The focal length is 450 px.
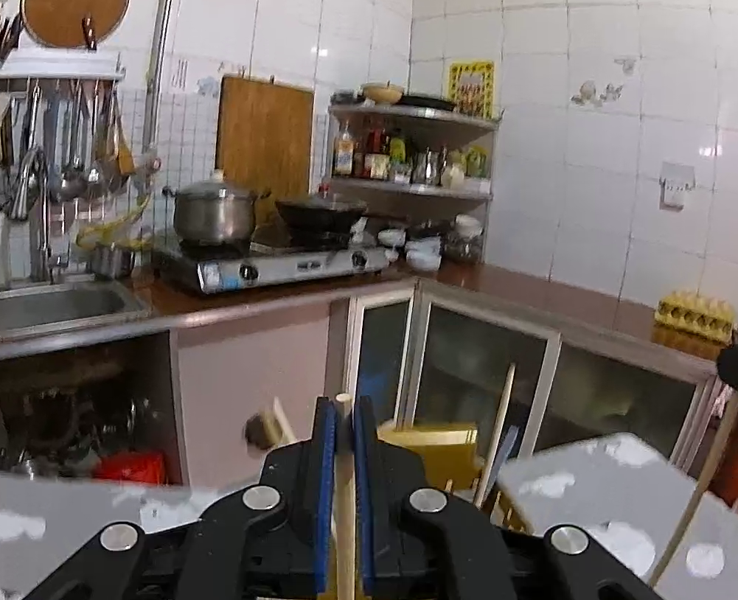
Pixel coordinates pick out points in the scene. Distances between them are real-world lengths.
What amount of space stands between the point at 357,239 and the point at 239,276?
69.6 cm

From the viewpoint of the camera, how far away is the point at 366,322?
1.476 m

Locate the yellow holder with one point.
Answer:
(428, 438)

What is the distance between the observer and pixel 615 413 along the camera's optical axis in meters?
1.221

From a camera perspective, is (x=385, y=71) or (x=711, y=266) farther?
(x=385, y=71)

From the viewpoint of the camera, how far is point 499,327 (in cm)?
142.8

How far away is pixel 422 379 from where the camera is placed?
5.530 ft

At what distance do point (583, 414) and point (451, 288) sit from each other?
0.607 m

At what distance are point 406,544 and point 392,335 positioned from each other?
5.014 ft

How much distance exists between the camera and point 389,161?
1.878m

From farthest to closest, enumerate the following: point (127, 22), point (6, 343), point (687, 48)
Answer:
point (687, 48), point (127, 22), point (6, 343)

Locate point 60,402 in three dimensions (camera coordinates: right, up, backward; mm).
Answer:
(-847, -287, -1029)

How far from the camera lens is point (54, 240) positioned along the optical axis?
3.707 feet

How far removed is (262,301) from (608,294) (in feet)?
4.441

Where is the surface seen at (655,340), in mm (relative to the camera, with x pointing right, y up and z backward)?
(821, -116, -1118)

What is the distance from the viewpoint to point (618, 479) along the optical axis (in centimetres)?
50.7

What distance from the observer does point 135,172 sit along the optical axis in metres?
1.268

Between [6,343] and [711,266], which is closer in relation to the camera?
[6,343]
